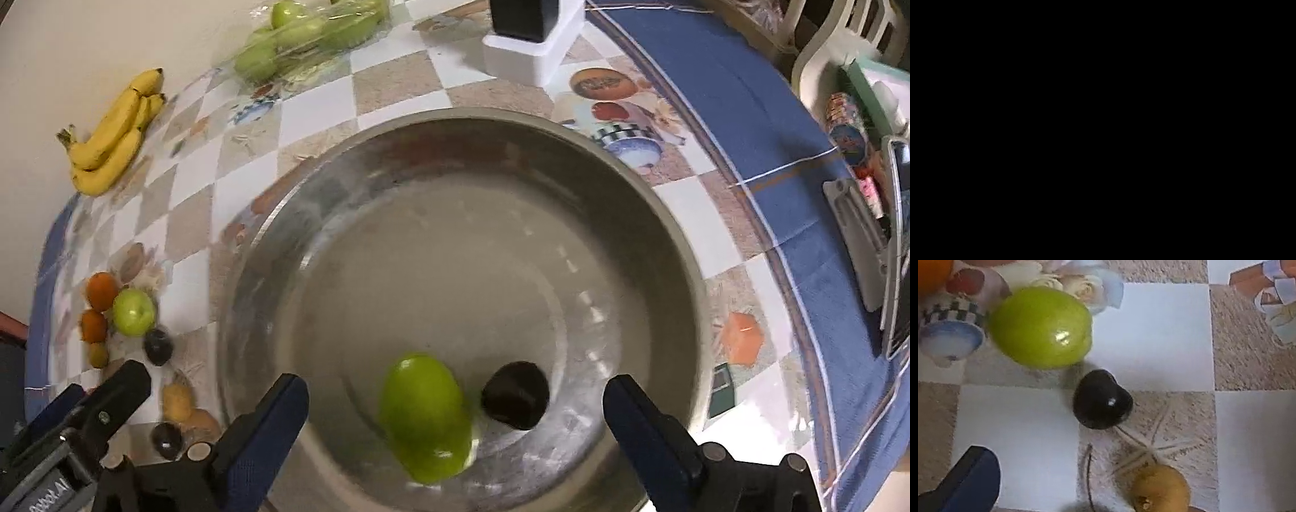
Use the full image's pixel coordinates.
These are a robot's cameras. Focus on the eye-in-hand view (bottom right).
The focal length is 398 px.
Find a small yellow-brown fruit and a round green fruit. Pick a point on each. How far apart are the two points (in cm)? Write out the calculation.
Small yellow-brown fruit: at (1161, 494), depth ≈ 15.4 cm
Round green fruit: at (1041, 326), depth ≈ 17.3 cm
Gap in the image plane ≈ 8.8 cm
Depth gap = 17.3 − 15.4 = 1.9 cm
Distance = √(gap in the image plane² + depth gap²) = √(8.8² + 1.9²) = 9.0 cm
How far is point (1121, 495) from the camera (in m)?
0.17
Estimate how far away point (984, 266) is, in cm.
22.2
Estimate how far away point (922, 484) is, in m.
0.17
